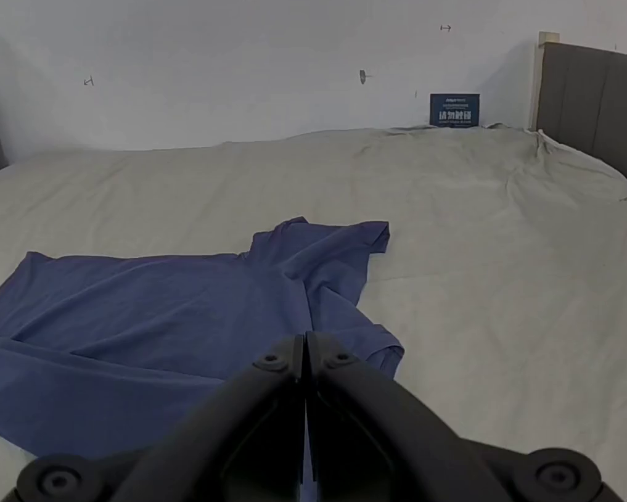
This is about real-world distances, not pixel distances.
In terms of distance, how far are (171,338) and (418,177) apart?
57.2 cm

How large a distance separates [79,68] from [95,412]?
122.7 centimetres

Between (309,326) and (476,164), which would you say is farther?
(476,164)

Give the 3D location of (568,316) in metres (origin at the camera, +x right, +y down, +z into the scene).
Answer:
(0.318, 0.098, 0.368)

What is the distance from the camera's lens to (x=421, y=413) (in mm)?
70

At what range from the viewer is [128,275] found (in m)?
0.496

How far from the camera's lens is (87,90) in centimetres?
102.2

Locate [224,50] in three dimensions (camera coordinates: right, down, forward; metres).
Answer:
(-0.286, -0.621, 0.951)

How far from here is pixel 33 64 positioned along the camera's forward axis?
3.117 ft

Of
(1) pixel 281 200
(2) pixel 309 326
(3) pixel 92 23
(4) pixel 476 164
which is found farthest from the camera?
(3) pixel 92 23

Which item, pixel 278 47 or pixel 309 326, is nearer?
pixel 309 326

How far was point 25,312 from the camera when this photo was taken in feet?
1.390

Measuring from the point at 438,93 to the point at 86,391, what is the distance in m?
1.164

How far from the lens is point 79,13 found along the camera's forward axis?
2.795 ft

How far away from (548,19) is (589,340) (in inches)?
43.55

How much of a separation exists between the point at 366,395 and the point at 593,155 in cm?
93.8

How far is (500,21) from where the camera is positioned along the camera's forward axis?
854 millimetres

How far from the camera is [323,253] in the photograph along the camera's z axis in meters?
0.486

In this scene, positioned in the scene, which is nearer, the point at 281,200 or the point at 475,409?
the point at 475,409

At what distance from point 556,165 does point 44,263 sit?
1099 mm

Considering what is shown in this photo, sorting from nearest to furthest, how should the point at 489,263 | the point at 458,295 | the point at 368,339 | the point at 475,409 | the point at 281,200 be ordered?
1. the point at 475,409
2. the point at 368,339
3. the point at 458,295
4. the point at 489,263
5. the point at 281,200

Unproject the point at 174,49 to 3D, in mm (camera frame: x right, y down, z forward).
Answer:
(-459, -638, 946)

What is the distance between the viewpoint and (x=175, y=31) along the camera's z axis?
2.989 feet
